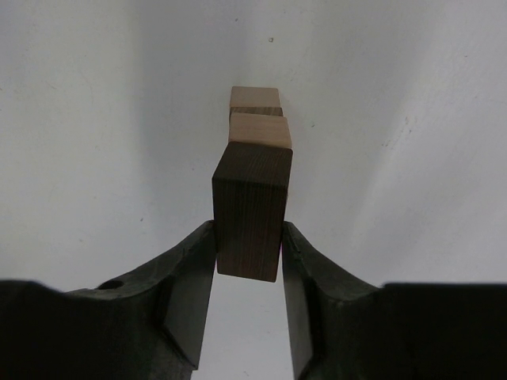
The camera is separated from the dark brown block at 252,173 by 0.12 m.
